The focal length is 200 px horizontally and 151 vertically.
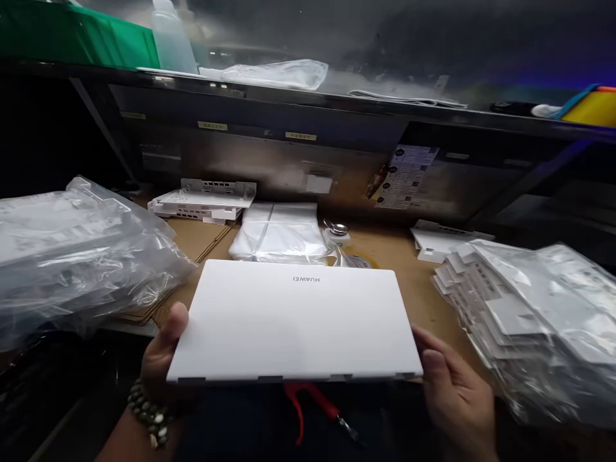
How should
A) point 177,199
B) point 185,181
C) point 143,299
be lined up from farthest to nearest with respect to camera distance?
1. point 185,181
2. point 177,199
3. point 143,299

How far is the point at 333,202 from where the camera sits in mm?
634

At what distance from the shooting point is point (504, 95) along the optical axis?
0.436 m

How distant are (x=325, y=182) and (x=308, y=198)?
86 mm

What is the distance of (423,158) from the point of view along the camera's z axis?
1.660 ft

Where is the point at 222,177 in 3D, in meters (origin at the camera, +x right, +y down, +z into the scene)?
(-0.281, -0.230, 0.643)

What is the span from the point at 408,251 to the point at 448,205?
0.242 m

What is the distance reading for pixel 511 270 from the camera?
1.097 feet

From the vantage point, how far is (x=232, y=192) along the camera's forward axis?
0.600 meters

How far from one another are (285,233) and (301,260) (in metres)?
0.105

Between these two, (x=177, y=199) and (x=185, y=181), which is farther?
(x=185, y=181)

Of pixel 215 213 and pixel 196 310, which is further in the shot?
pixel 215 213

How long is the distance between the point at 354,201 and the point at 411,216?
20.3 cm

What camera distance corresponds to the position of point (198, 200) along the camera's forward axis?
1.685 ft

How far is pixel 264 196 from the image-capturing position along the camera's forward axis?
2.047ft

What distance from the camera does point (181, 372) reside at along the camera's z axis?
0.155 meters

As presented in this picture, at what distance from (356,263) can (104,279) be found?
0.427 metres

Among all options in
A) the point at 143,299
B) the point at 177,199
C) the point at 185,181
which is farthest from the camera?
the point at 185,181

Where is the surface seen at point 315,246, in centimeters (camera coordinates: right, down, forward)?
(1.7, 4.8, 47.3)

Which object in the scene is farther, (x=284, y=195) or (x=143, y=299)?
(x=284, y=195)

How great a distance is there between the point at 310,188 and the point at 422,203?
0.347 metres

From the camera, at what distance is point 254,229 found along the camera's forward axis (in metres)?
0.493

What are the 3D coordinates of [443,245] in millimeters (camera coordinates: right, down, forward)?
(368, 51, 571)
